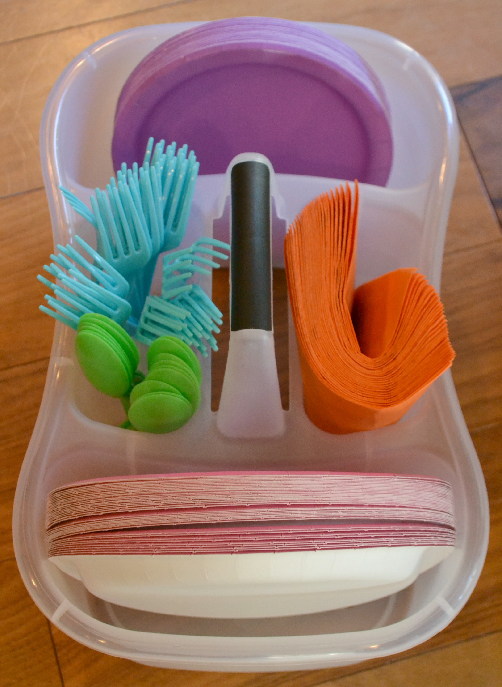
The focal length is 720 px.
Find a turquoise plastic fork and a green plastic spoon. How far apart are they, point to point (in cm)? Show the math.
Turquoise plastic fork: at (142, 214), depth ≈ 41.2 cm
Green plastic spoon: at (160, 412), depth ≈ 38.9 cm
Offset in the image plane ≈ 11.1 cm
Depth offset = 41.2 − 38.9 = 2.3 cm
Distance = √(offset in the image plane² + depth offset²) = √(11.1² + 2.3²) = 11.3 cm
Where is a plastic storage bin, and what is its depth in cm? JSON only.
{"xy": [200, 442], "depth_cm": 42.3}
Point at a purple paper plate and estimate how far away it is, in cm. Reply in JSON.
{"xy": [260, 101], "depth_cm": 48.5}
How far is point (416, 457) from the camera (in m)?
0.419
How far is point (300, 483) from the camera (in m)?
0.344
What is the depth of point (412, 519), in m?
0.355
